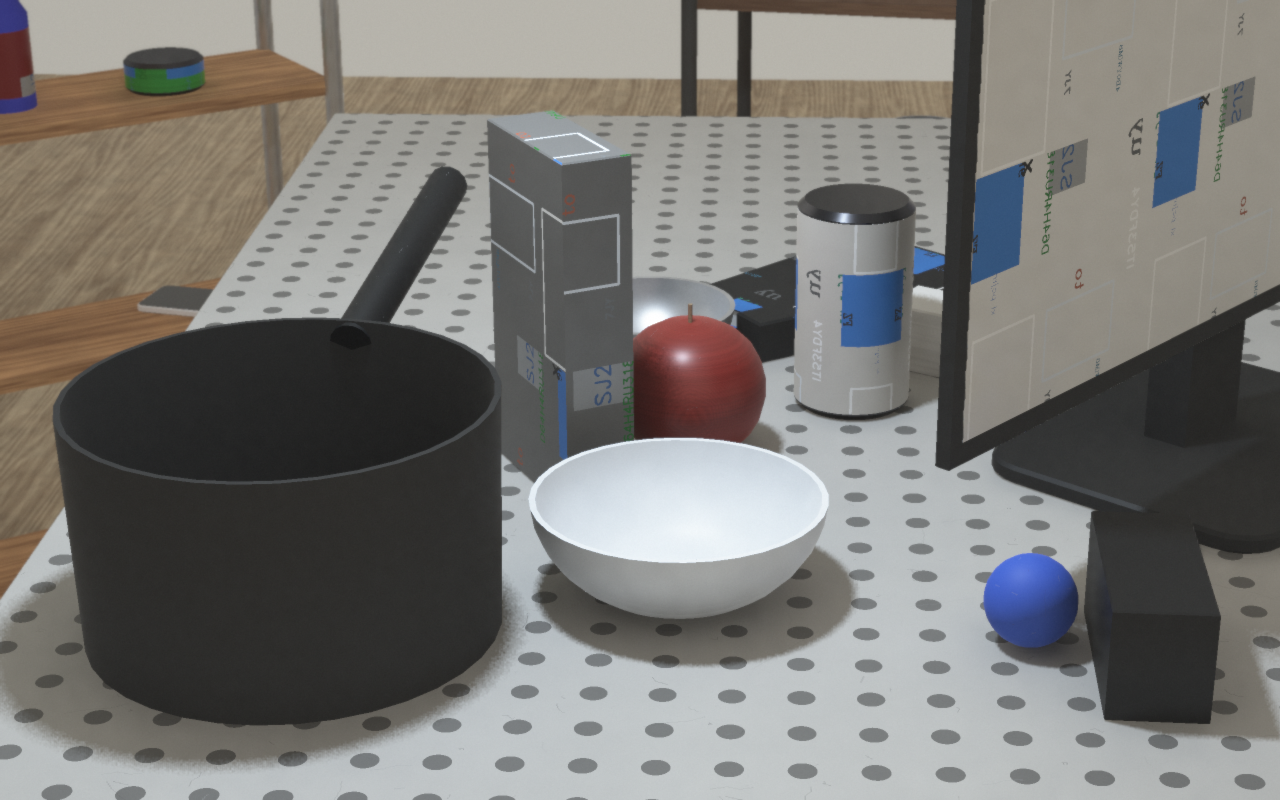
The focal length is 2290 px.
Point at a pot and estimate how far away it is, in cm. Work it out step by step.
Pixel: (291, 553)
Opposite edges: (62, 489), (501, 427)
Apparent size = √((501 − 62)² + (489 − 427)²) = 443 px
Physical size ≈ 19.3 cm
Depth = focal length × physical size ÷ apparent size = 2290 × 19.3 ÷ 443 = 99.8 cm
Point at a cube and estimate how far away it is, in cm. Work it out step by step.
Pixel: (768, 332)
Opposite edges: (762, 307), (773, 359)
Apparent size = √((773 − 762)² + (359 − 307)²) = 53 px
Physical size ≈ 3.2 cm
Depth = focal length × physical size ÷ apparent size = 2290 × 3.2 ÷ 53 = 138.3 cm
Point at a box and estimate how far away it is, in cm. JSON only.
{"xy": [1151, 618], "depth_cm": 96.5}
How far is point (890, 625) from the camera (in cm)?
106.7
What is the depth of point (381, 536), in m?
0.967
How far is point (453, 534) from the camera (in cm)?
99.7
